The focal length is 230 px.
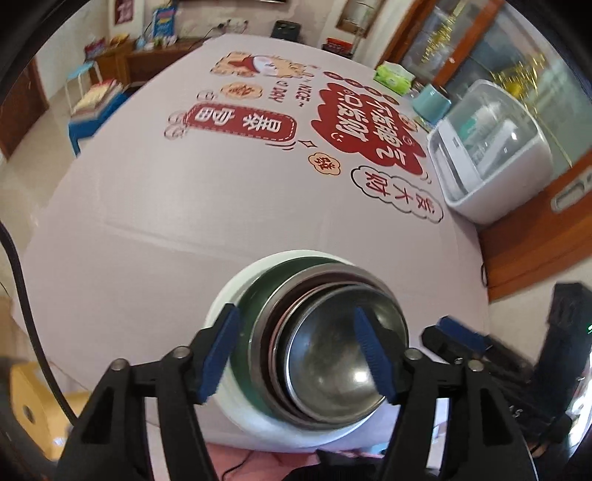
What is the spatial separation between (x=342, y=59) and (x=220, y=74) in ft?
1.793

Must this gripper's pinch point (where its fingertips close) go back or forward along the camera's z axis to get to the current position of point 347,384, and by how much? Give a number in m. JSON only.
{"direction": "forward", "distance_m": 0.022}

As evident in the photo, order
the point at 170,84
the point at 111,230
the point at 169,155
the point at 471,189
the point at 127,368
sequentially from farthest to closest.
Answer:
the point at 170,84
the point at 471,189
the point at 169,155
the point at 111,230
the point at 127,368

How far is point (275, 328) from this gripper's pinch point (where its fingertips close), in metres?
0.036

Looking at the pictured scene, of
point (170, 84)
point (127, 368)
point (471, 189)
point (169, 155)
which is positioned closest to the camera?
point (127, 368)

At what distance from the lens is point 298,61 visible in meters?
0.536

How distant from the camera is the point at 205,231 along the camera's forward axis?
10.43 inches

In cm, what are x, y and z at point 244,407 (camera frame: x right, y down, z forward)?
(-5.1, 15.8, 18.7)

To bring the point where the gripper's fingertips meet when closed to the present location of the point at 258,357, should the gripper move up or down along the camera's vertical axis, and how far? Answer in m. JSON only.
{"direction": "down", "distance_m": 0.044}

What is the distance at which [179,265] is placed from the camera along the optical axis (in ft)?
0.791

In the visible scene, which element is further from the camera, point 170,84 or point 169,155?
point 170,84

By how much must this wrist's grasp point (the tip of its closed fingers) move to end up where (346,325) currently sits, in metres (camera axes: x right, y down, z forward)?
(0.039, 0.021, 0.030)

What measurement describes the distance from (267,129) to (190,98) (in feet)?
0.648

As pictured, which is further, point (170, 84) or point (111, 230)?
point (170, 84)

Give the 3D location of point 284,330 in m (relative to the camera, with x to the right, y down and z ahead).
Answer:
(-0.007, 0.055, 0.152)

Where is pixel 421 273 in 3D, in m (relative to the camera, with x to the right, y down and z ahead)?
(0.204, 0.036, 0.325)

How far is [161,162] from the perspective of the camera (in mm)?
286

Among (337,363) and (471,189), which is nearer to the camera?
(337,363)

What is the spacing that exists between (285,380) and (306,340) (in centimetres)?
3.3

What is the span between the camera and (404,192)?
388 mm

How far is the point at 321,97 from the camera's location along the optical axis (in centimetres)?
45.6

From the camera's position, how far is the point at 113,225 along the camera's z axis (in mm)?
233

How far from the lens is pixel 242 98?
38.6 cm

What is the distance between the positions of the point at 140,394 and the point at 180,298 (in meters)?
0.180

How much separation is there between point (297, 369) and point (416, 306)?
9.38 inches

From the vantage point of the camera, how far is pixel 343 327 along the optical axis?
0.525 feet
